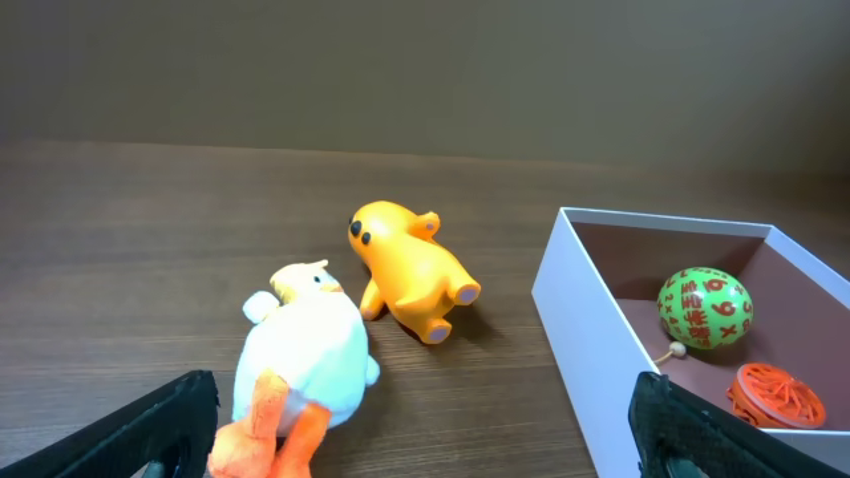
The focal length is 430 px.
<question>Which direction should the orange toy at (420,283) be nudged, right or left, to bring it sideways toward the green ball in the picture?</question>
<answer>Right</answer>
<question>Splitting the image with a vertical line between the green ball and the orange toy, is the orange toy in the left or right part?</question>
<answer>Left</answer>
